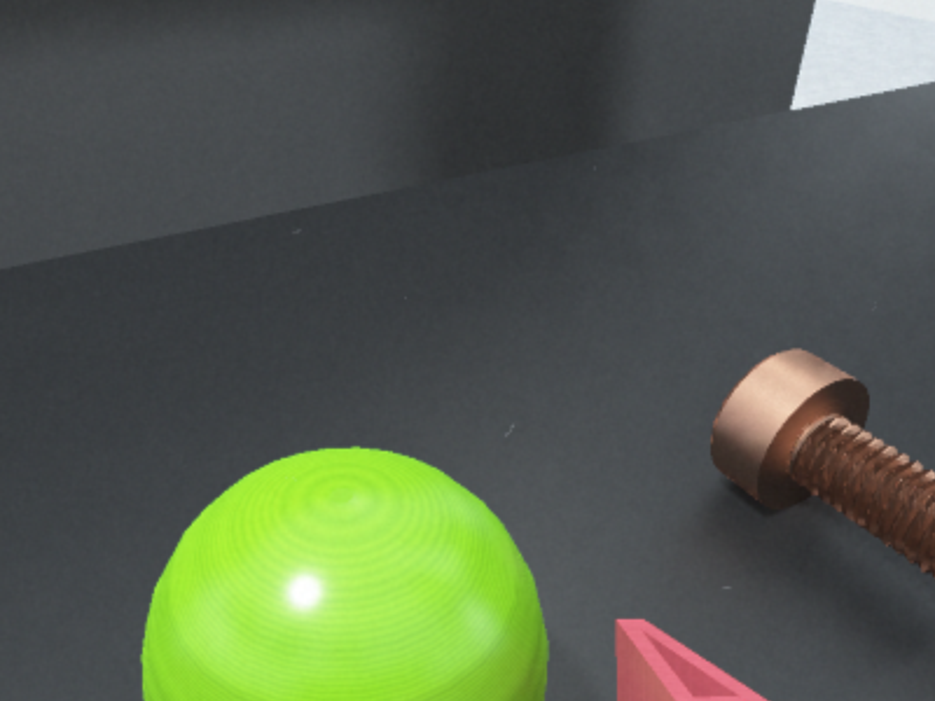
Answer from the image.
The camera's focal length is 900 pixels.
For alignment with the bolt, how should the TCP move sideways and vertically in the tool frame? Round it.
Right 5 in, up 1 in.
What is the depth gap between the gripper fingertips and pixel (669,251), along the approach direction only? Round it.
9 in.
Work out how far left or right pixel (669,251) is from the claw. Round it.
Right 5 in.
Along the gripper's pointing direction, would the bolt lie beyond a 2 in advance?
Yes.
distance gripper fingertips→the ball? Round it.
1 in.
